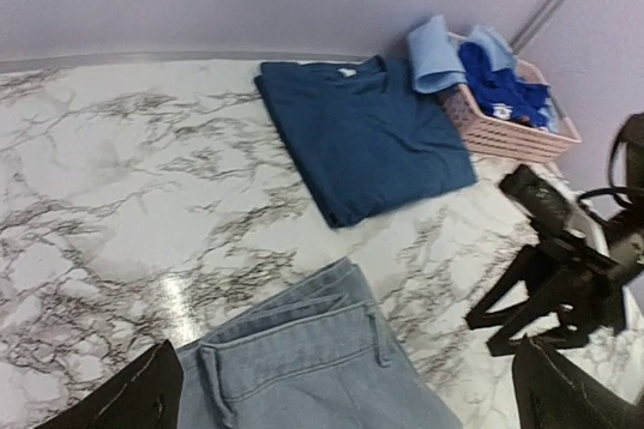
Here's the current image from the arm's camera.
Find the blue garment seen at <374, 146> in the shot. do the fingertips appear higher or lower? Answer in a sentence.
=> In the shot, the fingertips appear lower than the blue garment seen at <374, 146>.
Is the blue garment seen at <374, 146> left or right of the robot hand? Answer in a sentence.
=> I'm going with right.
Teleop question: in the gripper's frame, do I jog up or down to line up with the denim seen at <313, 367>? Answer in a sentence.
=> To aim directly at the denim seen at <313, 367>, the end effector must shift, in its own frame, down.
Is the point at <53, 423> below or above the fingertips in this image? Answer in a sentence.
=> The point at <53, 423> appears below the fingertips in the image.
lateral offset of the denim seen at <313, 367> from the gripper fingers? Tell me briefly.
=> From here, 2.4 centimeters to the left.
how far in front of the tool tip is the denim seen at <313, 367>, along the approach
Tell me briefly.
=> About 12.7 centimeters.
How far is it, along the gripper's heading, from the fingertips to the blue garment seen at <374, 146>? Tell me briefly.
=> About 40.3 centimeters along the axis.
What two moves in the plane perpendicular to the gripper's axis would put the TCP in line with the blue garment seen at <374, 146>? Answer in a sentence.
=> Move the gripper 3.7 centimeters to the right and 10.7 centimeters down.
